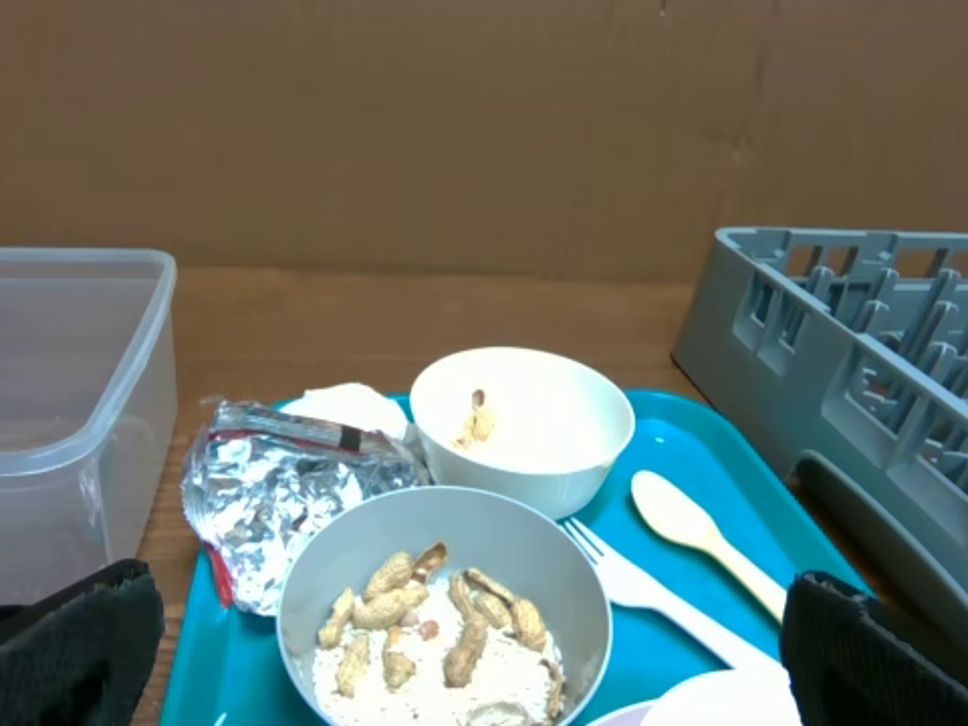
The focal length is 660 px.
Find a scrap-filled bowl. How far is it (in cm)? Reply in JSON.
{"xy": [501, 541], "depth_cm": 28.5}
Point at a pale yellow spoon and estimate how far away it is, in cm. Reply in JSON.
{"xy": [670, 513], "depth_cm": 34.0}
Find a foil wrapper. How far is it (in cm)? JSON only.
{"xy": [281, 470], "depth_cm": 29.0}
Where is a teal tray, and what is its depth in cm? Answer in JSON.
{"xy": [232, 684], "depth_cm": 25.0}
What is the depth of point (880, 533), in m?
0.326
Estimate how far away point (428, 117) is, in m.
0.553
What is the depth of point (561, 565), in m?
0.268
